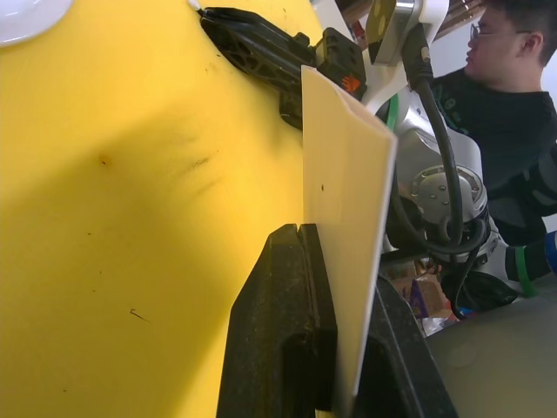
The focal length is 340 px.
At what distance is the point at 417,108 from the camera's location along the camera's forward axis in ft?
0.757

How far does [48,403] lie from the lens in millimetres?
79

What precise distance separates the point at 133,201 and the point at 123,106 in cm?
3.7

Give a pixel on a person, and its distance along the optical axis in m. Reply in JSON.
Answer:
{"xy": [505, 87], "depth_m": 0.870}

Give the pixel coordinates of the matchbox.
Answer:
[344, 236]

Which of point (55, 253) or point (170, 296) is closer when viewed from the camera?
point (55, 253)

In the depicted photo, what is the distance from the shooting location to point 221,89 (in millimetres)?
182

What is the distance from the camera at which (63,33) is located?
0.376ft

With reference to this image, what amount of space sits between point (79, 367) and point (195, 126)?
10.5 cm

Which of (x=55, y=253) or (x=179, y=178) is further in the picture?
(x=179, y=178)

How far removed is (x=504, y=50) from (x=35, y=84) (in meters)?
1.047

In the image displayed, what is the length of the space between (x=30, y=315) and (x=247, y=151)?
0.409 ft

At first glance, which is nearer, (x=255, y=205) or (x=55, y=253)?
(x=55, y=253)

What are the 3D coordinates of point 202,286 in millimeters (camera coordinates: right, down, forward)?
(-29, 28, 129)

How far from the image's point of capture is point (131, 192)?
0.383ft

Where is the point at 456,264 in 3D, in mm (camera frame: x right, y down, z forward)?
(152, 46, 297)

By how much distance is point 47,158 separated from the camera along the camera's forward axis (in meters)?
0.097

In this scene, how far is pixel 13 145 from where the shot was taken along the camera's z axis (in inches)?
3.56

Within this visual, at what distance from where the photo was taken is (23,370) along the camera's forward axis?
0.253ft
